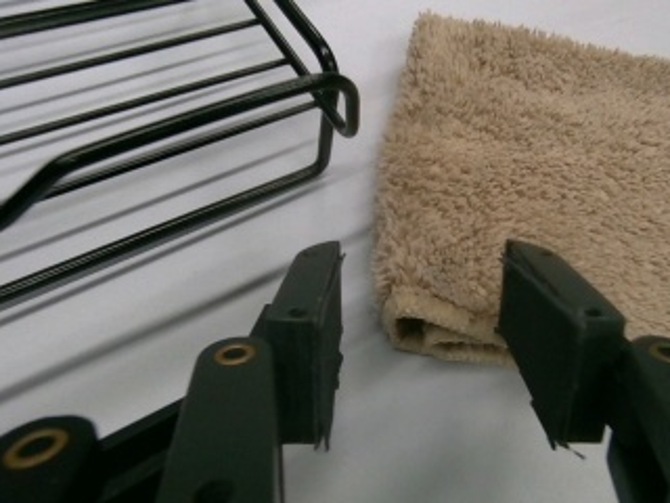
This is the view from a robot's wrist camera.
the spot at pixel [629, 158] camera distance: 0.141 m
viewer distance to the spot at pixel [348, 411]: 0.114 m
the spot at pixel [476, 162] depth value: 0.139 m
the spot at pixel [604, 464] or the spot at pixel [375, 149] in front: the spot at pixel [604, 464]
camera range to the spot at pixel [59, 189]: 0.140 m
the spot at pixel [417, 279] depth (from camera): 0.117 m
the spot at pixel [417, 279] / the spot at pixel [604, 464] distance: 0.067 m
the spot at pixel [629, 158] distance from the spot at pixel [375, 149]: 0.084 m
